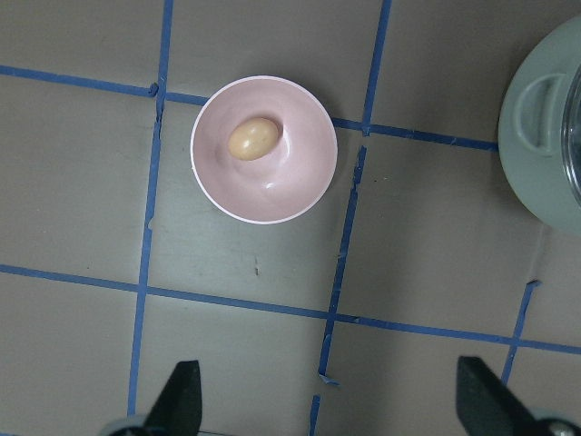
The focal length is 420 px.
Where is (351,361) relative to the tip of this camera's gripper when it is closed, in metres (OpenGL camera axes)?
(0.063, -0.130, -0.387)

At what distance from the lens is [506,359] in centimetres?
54.6

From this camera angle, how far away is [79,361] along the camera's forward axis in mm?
547

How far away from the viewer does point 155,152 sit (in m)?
0.496

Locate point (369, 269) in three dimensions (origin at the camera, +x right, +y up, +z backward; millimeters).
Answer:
(93, -65, -524)

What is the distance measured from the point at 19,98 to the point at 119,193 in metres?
0.154

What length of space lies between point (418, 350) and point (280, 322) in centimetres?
18.2

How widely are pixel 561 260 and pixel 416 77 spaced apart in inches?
11.43

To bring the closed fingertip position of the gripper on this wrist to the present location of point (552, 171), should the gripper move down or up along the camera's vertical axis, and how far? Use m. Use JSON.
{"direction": "up", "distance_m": 0.101}

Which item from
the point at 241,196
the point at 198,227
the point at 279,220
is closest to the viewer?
the point at 279,220

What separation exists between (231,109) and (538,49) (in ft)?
1.072

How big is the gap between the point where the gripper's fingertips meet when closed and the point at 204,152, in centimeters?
33.4

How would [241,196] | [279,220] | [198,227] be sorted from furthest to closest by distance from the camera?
[198,227] → [241,196] → [279,220]

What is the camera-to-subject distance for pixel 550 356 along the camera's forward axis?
54.6cm

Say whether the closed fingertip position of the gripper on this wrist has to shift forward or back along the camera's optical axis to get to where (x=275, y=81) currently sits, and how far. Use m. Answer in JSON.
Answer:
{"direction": "forward", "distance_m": 0.260}

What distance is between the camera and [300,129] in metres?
0.473

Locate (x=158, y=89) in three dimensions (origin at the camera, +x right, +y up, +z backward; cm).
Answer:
(-15.6, 14.7, -48.2)

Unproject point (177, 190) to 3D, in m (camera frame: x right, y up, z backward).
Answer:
(-0.141, 0.032, -0.505)

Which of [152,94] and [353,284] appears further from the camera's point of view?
[353,284]

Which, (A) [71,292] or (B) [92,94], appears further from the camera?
(A) [71,292]

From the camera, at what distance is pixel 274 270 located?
20.62 inches

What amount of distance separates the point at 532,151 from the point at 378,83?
180mm

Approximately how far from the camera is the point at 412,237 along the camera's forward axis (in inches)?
20.31

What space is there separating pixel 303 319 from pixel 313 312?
15 mm

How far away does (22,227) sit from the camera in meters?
0.513

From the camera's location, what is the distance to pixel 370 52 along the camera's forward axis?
1.559 ft

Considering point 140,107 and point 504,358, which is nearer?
point 140,107
